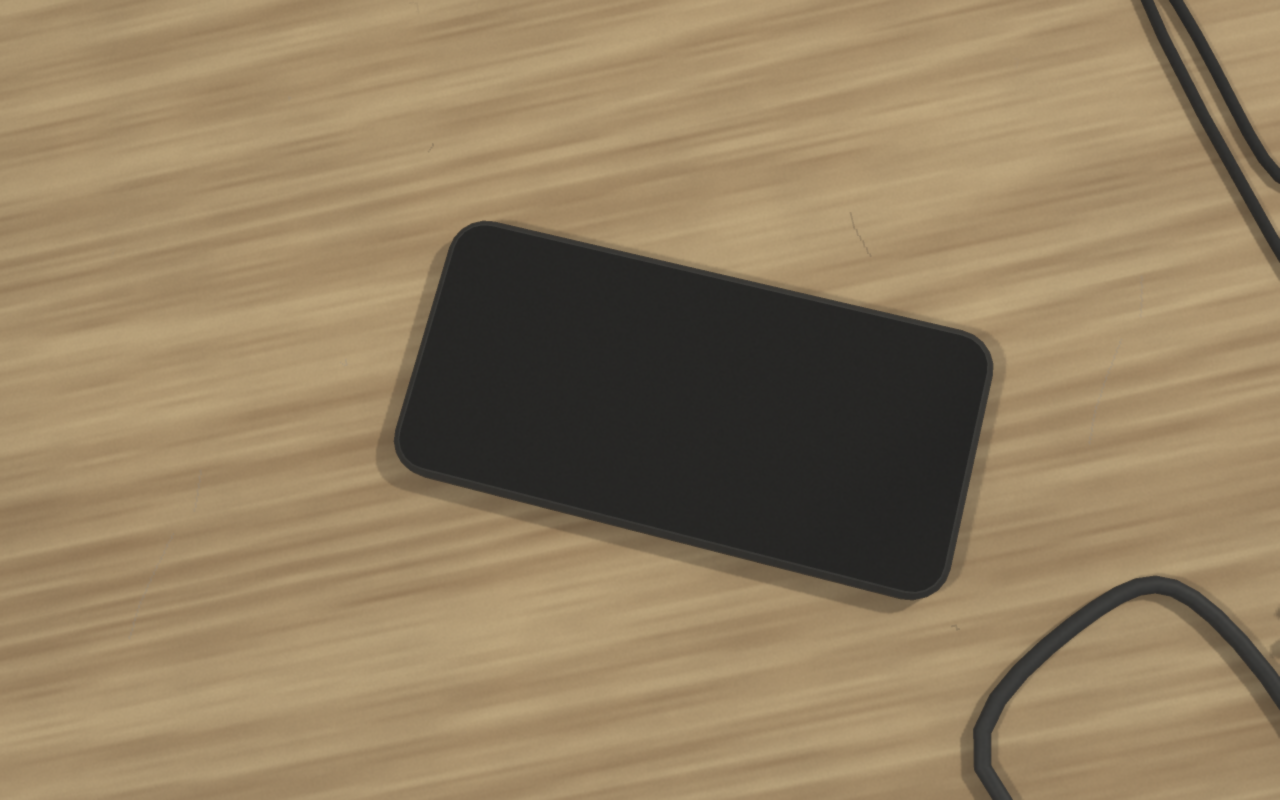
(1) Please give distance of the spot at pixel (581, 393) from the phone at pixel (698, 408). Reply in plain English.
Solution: The direct distance between the spot at pixel (581, 393) and the phone at pixel (698, 408) works out to 3.3 cm.
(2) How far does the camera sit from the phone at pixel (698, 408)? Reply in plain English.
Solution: From where the picture was taken, the phone at pixel (698, 408) is about 36.4 cm away.
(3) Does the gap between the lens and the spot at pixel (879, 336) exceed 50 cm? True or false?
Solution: False
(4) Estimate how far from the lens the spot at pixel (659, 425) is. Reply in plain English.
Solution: Along the camera's viewing axis, the spot at pixel (659, 425) is 36.4 cm out.
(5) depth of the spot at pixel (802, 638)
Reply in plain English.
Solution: The distance from the camera to the spot at pixel (802, 638) is 35.8 cm.
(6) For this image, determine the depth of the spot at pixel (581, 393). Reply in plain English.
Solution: The scene depth at the spot at pixel (581, 393) is 36.7 cm.
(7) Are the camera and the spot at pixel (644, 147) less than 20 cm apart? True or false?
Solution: False
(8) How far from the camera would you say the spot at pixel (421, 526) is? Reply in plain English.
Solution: The range from the camera to the spot at pixel (421, 526) is 37.1 cm.
